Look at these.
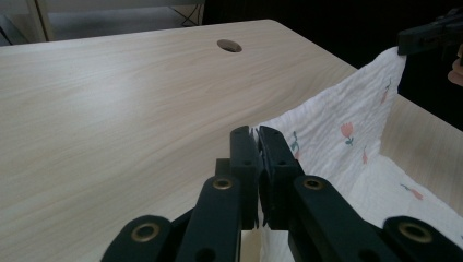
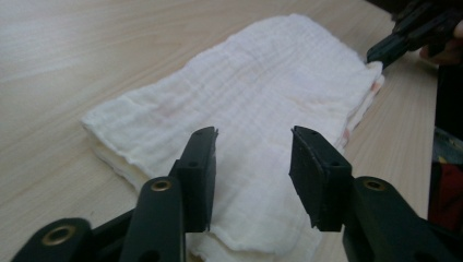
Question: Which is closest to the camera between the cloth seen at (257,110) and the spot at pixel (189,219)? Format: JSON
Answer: {"estimate": "spot at pixel (189,219)"}

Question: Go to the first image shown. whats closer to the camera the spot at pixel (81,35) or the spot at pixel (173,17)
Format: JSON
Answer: {"estimate": "spot at pixel (81,35)"}

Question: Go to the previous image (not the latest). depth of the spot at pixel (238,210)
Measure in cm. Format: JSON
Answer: {"estimate_cm": 6.1}

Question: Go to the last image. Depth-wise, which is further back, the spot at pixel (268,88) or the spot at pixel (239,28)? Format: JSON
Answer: {"estimate": "spot at pixel (239,28)"}

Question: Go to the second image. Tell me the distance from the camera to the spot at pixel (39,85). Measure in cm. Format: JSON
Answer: {"estimate_cm": 14.8}

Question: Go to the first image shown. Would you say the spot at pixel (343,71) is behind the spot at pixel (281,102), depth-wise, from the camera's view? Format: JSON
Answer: {"estimate": true}

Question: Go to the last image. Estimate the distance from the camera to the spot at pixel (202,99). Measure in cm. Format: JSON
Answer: {"estimate_cm": 17.1}

